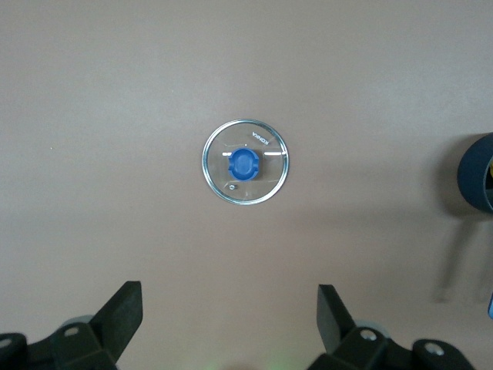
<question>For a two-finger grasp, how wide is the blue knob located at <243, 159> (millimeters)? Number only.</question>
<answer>54</answer>
